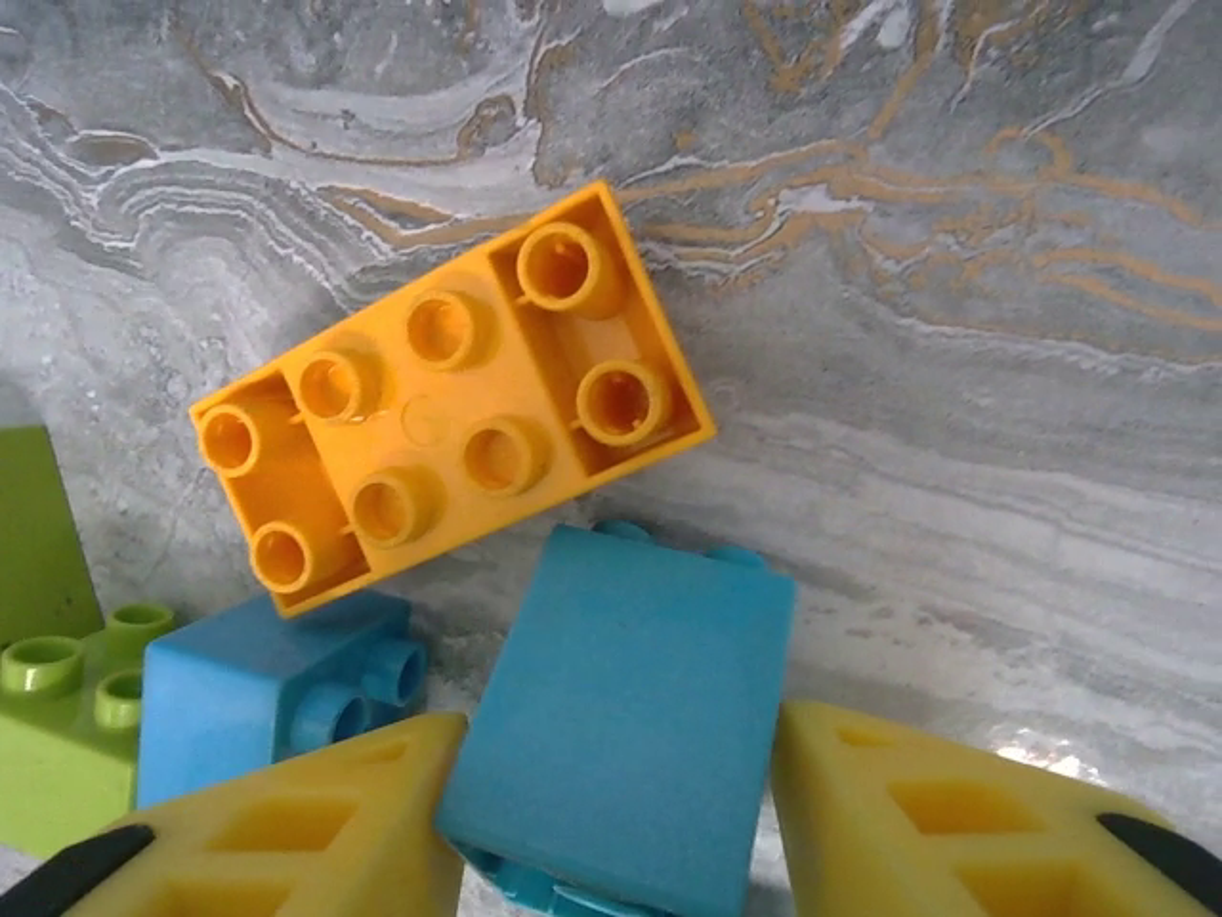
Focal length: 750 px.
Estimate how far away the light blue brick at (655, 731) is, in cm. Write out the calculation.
Real size ≈ 3.1 cm
Edges: (481, 699), (770, 753)
Size in pixels = sqrt((770 - 481)^2 + (753 - 699)^2) = 294 px
Depth = focal length * real size / size in pixels = 750 * 3.1 / 294 = 7.9 cm
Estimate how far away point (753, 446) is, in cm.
10.1
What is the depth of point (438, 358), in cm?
8.8
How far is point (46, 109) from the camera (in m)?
0.121
